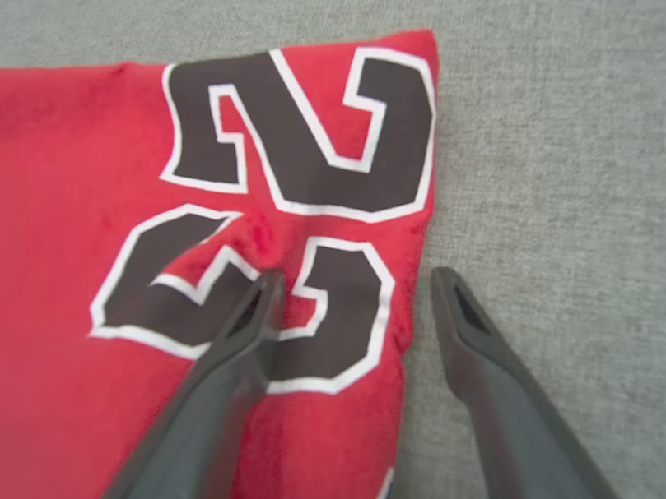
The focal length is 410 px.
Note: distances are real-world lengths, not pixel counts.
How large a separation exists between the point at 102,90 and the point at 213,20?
0.194 ft

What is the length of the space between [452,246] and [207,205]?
67 millimetres

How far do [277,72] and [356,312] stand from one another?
0.206 ft

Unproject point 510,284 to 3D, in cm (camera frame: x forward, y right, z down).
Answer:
(9.4, 4.2, 0.8)

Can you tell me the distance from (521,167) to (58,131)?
0.146 meters

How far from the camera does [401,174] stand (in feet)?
0.331

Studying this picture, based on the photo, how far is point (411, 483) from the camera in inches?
3.51

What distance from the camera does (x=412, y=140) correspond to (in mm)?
100

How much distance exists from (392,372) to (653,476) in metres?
0.054

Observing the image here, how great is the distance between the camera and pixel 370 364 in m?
0.088

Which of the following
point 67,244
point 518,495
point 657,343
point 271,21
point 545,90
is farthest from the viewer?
point 271,21

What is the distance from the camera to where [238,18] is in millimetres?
159

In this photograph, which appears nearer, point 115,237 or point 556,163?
point 556,163

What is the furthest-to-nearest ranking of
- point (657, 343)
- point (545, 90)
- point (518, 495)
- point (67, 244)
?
1. point (67, 244)
2. point (545, 90)
3. point (657, 343)
4. point (518, 495)

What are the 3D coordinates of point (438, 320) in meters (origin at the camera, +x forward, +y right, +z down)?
(0.091, 0.024, 0.016)

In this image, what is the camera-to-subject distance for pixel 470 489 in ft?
0.280

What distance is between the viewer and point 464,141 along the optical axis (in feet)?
0.360

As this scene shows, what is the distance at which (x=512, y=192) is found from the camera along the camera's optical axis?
0.101 m

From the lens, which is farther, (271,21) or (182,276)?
(271,21)

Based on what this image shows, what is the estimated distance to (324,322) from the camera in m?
0.096

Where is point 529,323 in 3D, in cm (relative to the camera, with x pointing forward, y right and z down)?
(9.1, 4.5, 1.7)

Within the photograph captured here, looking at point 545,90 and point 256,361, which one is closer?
point 256,361

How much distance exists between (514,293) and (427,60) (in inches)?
2.35
